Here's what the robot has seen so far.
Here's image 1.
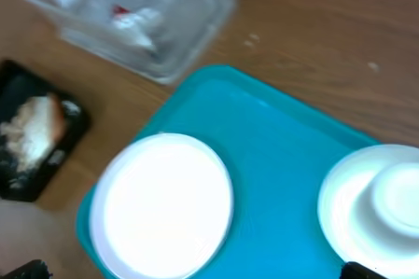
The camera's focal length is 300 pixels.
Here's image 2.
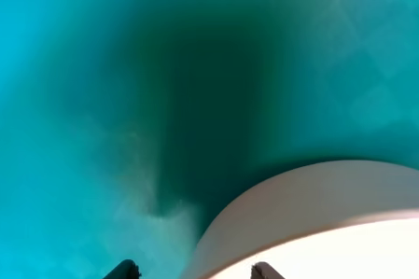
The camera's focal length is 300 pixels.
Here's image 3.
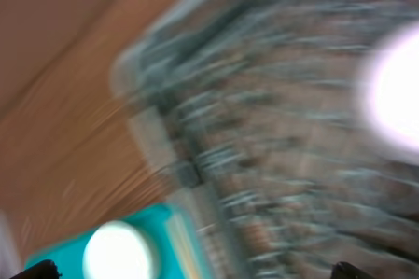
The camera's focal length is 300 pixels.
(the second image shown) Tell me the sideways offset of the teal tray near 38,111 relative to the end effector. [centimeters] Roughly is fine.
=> 5 cm to the left.
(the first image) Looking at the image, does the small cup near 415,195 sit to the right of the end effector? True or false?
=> True.
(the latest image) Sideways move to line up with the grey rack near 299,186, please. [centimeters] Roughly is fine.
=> 12 cm to the right.
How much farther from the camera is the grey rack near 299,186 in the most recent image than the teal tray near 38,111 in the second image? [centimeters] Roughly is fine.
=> 24 cm.
